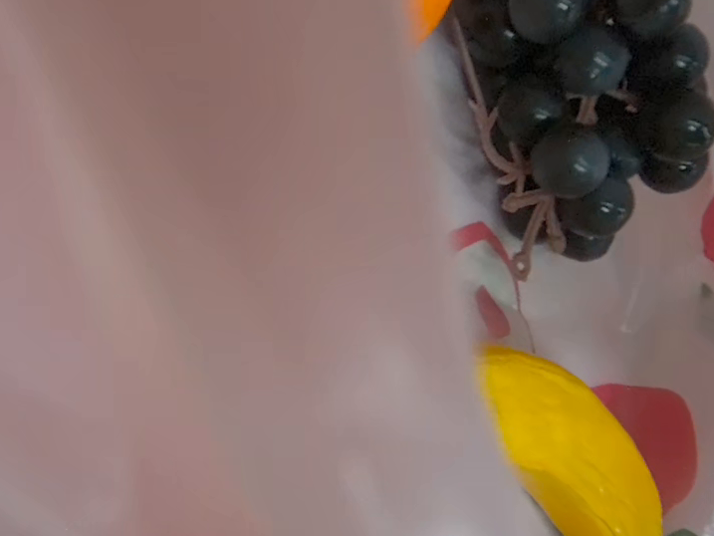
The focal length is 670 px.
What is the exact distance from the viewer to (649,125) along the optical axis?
0.189 metres

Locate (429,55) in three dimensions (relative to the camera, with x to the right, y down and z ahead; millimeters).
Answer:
(20, -59, 200)

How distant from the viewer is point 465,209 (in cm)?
20.4

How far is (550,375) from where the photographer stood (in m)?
0.182

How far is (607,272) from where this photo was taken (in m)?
0.229

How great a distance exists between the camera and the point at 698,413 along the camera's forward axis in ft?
0.705

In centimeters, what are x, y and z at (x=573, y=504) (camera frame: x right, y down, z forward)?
(5.3, 5.6, 18.6)

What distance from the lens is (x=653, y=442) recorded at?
21.6 centimetres

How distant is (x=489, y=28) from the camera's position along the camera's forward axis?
186 millimetres

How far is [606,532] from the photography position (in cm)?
18.9

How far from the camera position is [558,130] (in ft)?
0.613
